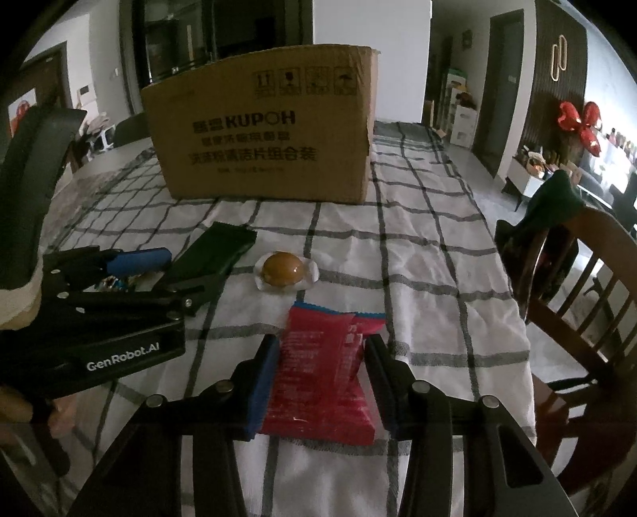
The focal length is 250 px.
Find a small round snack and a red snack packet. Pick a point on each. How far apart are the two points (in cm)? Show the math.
Small round snack: at (284, 268), depth ~ 16.0 cm
Red snack packet: at (317, 399), depth ~ 9.7 cm
Gap across the image ~ 6.3 cm
Depth gap = 16.0 - 9.7 = 6.3 cm
Straight-line distance = sqrt(gap across the image**2 + depth gap**2) = sqrt(6.3**2 + 6.3**2) = 8.9 cm
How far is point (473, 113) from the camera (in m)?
2.182
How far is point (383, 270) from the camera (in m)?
0.170
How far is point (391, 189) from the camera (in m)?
0.250
